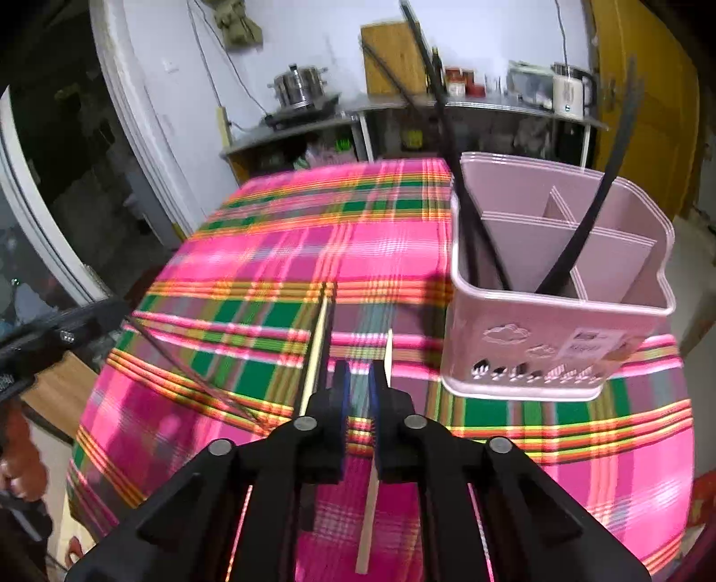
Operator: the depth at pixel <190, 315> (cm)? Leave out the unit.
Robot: 31.4
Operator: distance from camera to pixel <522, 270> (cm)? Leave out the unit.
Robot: 14.7
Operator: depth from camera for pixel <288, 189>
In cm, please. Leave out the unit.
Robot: 50.8
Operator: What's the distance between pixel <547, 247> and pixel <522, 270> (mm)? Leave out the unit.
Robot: 23
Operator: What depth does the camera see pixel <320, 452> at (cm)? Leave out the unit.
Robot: 6.9
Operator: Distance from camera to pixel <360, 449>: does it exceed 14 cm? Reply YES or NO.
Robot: YES.
